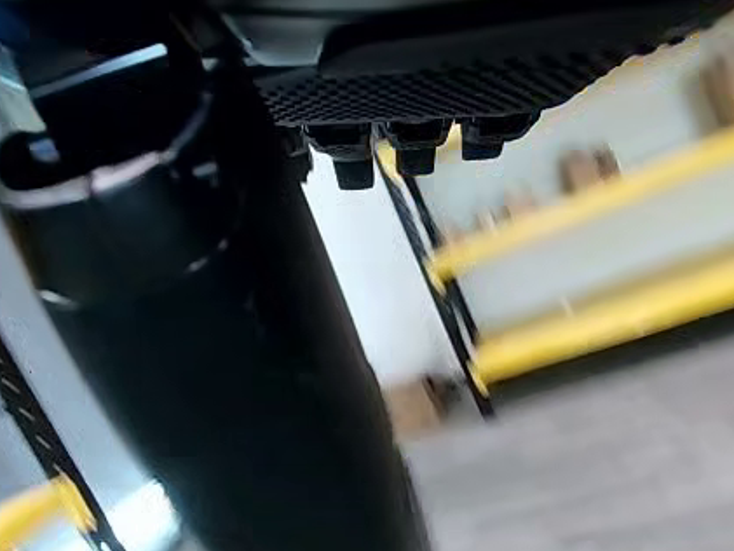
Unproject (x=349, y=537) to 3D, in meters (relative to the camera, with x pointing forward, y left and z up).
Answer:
(0.067, 0.002, -0.034)

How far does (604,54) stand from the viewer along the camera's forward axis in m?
0.07

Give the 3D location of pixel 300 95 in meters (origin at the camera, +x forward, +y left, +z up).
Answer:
(0.072, 0.009, 0.024)

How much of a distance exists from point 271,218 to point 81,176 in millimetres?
18

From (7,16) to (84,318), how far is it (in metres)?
0.03

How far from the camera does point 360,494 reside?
0.07 meters

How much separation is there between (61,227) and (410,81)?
44 millimetres

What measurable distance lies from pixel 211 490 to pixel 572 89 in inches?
2.73

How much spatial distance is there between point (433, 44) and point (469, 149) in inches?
2.22

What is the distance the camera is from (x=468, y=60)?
0.211 ft

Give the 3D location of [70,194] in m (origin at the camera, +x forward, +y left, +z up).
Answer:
(0.049, 0.027, 0.007)

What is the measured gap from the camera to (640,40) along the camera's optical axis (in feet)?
0.21

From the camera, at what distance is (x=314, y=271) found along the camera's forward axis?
6.3 cm

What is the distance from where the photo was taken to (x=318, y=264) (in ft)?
0.21

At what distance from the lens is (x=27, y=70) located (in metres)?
0.05

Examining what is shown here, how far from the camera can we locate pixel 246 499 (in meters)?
0.06

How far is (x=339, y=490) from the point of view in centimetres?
6.4

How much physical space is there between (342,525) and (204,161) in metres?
0.05
